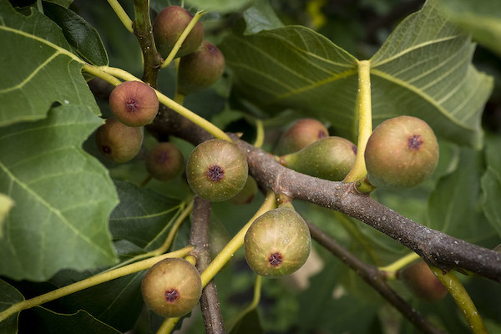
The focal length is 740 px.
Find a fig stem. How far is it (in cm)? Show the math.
Location: (362, 120)
Endpoints: (356, 179), (366, 60)
Apparent size = √((366 − 356)² + (179 − 60)²) = 119 px
True size ≈ 6.1 cm
Depth = focal length × true size ÷ apparent size = 740 × 6.1 ÷ 119 = 37.9 cm
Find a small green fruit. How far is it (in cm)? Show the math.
Location: (324, 159)
Endpoints: (283, 162), (356, 155)
Apparent size = √((356 − 283)² + (162 − 155)²) = 73 px
True size ≈ 3.8 cm
Depth = focal length × true size ÷ apparent size = 740 × 3.8 ÷ 73 = 38.5 cm
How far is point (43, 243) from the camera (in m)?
0.31
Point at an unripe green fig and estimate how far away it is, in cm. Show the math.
Location: (401, 153)
Endpoints: (369, 181), (431, 128)
Apparent size = √((431 − 369)² + (181 − 128)²) = 82 px
True size ≈ 3.6 cm
Depth = focal length × true size ÷ apparent size = 740 × 3.6 ÷ 82 = 32.5 cm
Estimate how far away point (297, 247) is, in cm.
34.0
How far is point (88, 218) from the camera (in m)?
0.31
